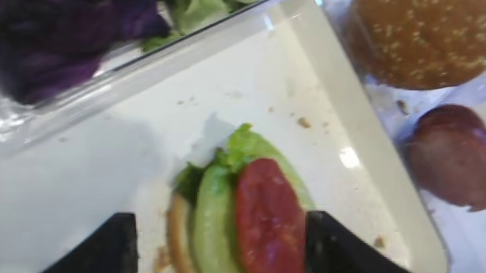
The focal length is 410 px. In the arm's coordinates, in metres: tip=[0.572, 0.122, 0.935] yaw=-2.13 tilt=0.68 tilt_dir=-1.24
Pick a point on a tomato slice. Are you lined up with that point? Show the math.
Tomato slice: at (271, 217)
Spot straight below the gripper: (129, 223)
Error right in the picture ≈ 0.061 m
Error up in the picture ≈ 0.003 m
Picture right, in the arm's axes = (cos(yaw), sin(yaw)) = (cos(-2.13), sin(-2.13)) = (-0.531, -0.848)
Picture up, in the arm's axes = (-sin(yaw), cos(yaw)) = (0.848, -0.531)
Move = error right · picture right + error up · picture up = 0.061 · (-0.531, -0.848) + 0.003 · (0.848, -0.531) = (-0.030, -0.053) m
Target = tip + move = (0.572, 0.122) + (-0.030, -0.053) = (0.542, 0.069) m
Distance to move = √((-0.030)² + (-0.053)²) = 0.061 m
Lined up (within 0.02 m)? 0.061 ≥ 0.02, so no
